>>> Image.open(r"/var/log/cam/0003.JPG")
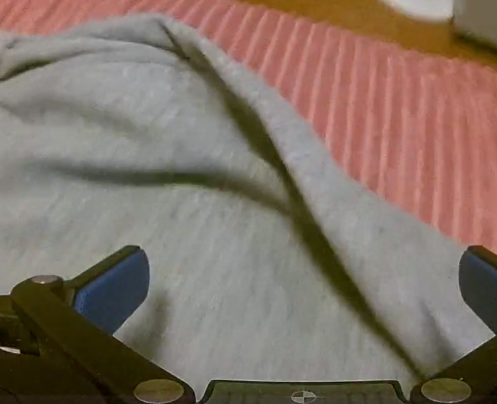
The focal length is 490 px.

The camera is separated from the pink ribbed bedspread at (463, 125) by 11.3 inches.
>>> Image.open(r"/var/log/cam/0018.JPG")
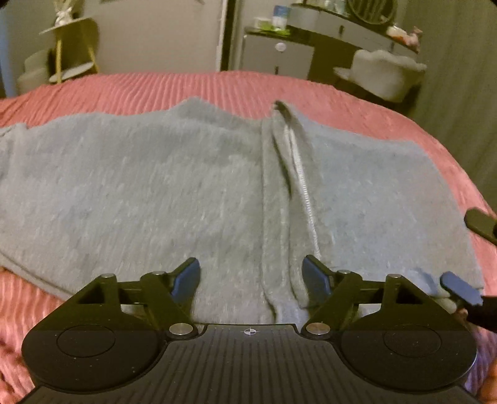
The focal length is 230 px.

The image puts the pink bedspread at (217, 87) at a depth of 15.4 inches.
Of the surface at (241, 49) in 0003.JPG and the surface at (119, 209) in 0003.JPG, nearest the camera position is the surface at (119, 209) in 0003.JPG.
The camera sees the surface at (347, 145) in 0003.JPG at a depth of 10.5 inches.
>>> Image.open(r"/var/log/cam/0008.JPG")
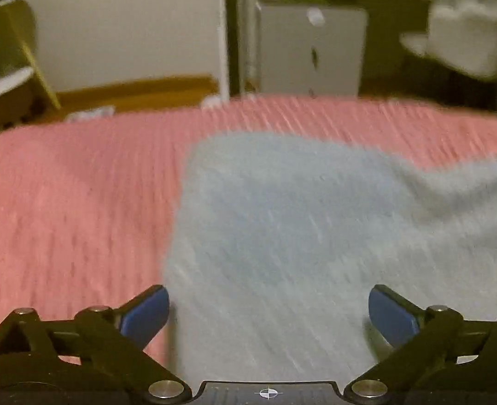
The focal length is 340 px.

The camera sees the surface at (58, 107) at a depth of 63.7 inches.
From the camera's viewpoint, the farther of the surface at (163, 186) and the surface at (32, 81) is the surface at (32, 81).
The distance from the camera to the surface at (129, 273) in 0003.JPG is 4.9 inches.
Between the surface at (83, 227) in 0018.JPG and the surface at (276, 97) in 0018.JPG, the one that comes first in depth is the surface at (83, 227) in 0018.JPG.
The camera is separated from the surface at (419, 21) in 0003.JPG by 46.1 inches.
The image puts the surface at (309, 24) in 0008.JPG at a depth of 43.8 inches.
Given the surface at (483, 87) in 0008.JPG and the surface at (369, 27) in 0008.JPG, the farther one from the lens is the surface at (483, 87) in 0008.JPG.
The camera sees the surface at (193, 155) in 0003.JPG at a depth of 8.7 inches.
